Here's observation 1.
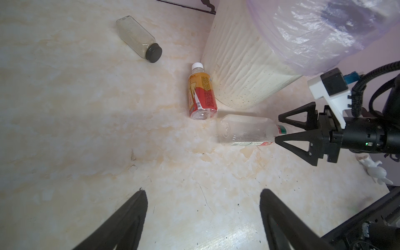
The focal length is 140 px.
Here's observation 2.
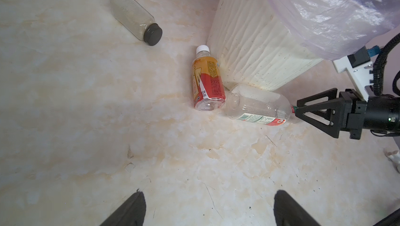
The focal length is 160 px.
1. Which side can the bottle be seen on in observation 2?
left
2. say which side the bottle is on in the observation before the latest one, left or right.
left
